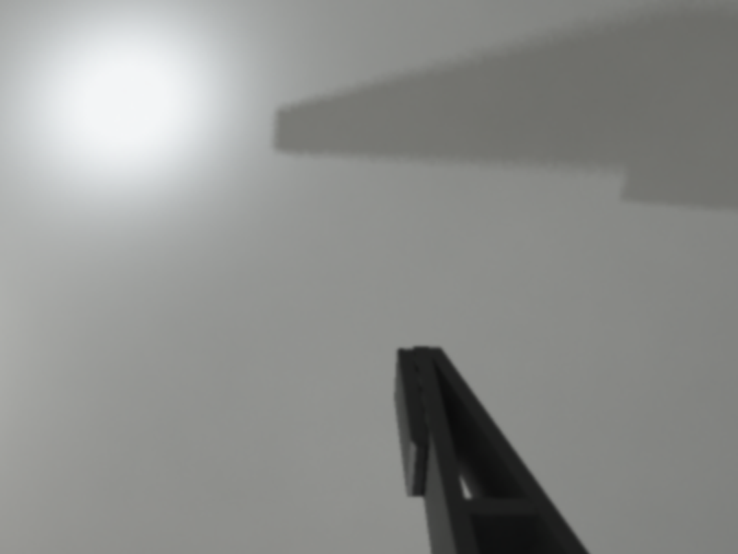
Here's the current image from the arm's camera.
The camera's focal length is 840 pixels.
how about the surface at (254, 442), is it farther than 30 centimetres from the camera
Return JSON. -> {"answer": false}
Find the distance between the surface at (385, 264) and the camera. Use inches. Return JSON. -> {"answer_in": 5.9}
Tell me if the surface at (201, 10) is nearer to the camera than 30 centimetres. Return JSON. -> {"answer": true}
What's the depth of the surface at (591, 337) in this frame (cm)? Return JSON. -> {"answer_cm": 14.7}
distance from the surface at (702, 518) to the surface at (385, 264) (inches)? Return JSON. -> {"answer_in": 2.8}
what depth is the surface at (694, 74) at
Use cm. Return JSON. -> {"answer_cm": 12.8}
